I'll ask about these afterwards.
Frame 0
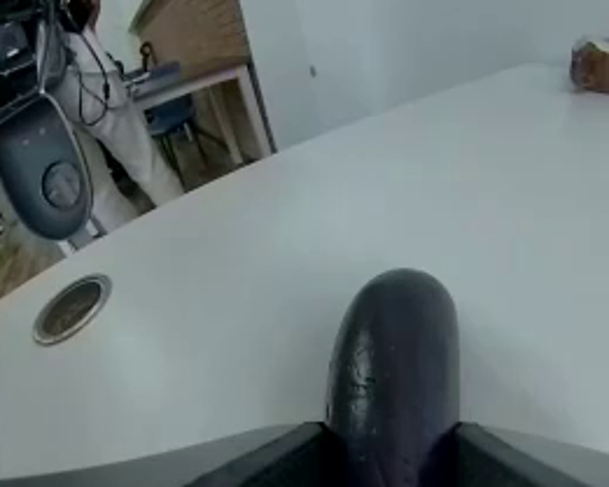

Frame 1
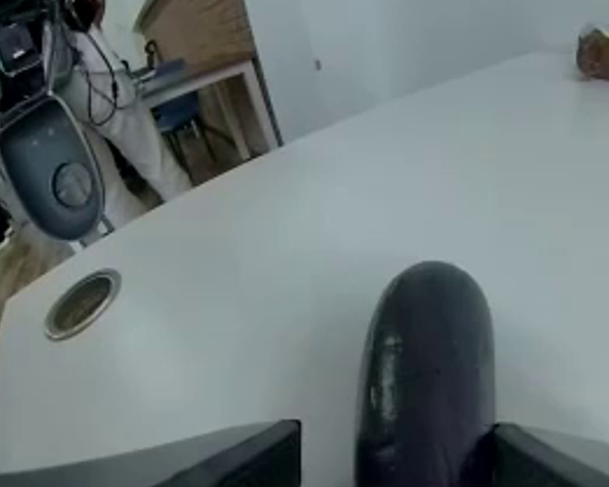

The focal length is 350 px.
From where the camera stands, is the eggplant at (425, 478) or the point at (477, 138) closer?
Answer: Should be the eggplant at (425, 478).
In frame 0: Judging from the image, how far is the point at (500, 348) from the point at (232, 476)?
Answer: Roughly 4.8 inches.
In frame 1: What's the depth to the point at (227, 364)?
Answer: The point at (227, 364) sits about 6.8 inches away.
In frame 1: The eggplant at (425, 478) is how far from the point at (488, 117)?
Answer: About 13.5 inches.
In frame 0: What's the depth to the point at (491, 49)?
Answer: Depth: 23.7 inches.
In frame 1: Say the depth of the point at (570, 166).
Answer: 8.6 inches.
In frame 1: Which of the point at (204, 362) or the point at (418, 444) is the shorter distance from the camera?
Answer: Closer: the point at (418, 444)
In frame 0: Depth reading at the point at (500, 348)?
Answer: The camera is 5.4 inches from the point at (500, 348).
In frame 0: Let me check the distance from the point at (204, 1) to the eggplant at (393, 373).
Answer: About 106.1 inches apart.
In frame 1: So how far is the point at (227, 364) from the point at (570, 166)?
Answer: Just about 10.7 inches.
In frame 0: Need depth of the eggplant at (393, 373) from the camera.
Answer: About 4.0 inches from the camera.
